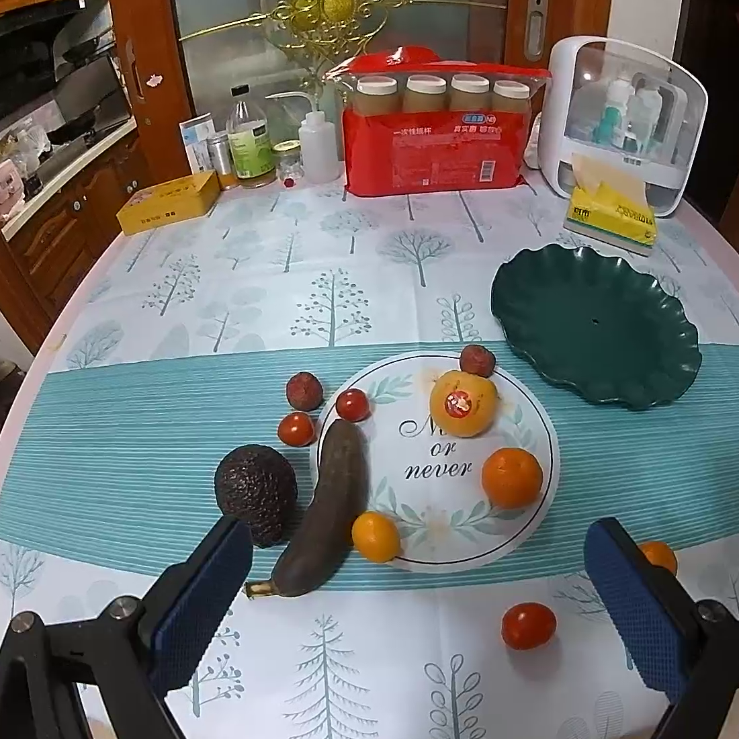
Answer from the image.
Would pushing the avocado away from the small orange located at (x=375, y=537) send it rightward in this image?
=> No
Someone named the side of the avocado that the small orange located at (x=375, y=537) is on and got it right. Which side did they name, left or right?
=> Right
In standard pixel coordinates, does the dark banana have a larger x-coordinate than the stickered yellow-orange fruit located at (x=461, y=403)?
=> No
